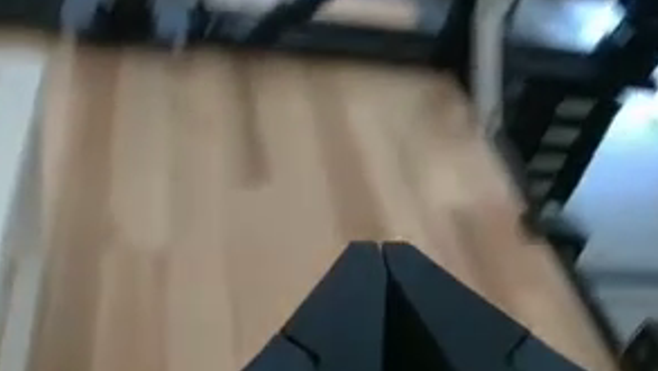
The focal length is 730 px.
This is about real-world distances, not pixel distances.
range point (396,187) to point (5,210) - 0.40 meters
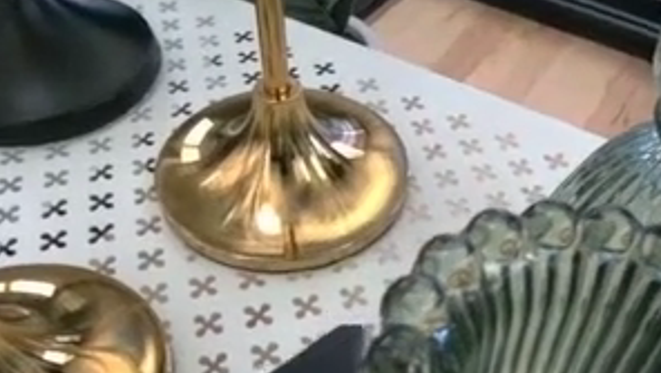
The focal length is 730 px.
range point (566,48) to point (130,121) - 0.39 meters
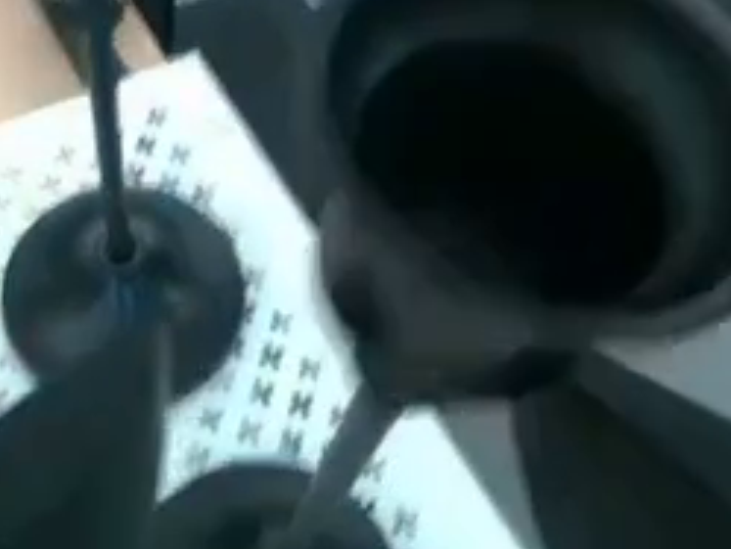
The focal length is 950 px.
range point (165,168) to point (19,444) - 0.23 meters
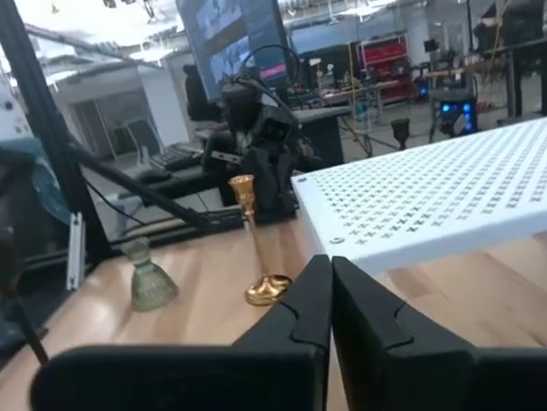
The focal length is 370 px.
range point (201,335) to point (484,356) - 0.45 meters
